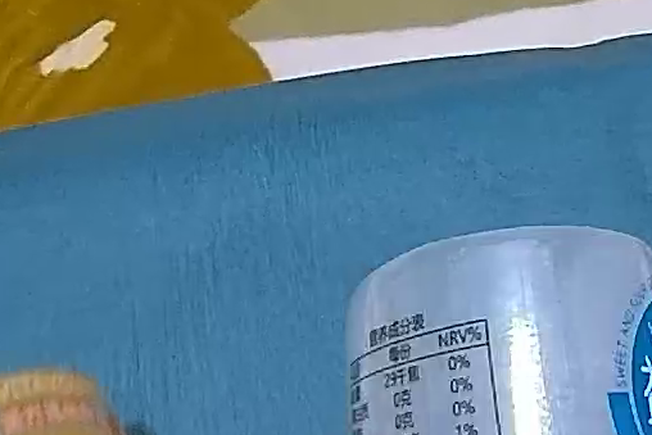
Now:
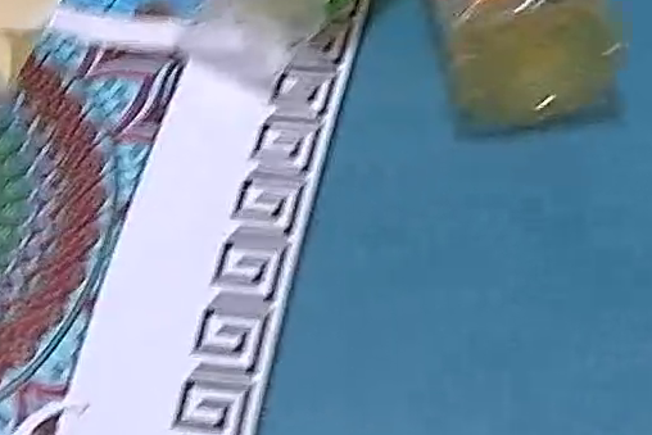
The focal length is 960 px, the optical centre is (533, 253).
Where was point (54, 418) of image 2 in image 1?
out of view
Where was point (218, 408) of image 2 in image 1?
out of view
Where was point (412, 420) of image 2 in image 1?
out of view
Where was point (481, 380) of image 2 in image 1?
out of view
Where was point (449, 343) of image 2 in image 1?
out of view
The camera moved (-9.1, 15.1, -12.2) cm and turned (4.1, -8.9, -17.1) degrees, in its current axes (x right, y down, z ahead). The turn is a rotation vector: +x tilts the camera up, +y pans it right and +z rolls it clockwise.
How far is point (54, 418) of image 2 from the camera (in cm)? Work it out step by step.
Match in image 1: out of view, so can't triangulate
Depth by eye ≈ 26.3 cm
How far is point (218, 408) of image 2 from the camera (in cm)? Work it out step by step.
Match in image 1: out of view, so can't triangulate
Depth by eye ≈ 27.2 cm
